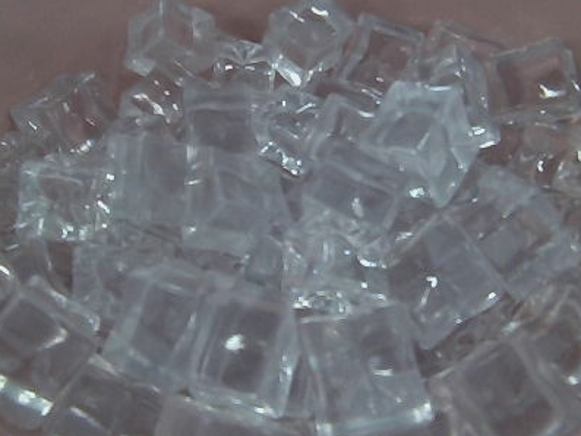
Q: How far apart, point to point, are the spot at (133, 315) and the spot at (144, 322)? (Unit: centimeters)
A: About 0.3 cm
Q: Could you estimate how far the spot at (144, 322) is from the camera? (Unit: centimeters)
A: About 14.9 cm
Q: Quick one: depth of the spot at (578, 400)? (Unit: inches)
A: About 5.6 in
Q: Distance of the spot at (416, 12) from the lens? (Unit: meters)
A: About 0.225 m
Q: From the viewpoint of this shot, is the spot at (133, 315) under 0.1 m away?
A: No
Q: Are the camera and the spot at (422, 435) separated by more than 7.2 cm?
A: Yes
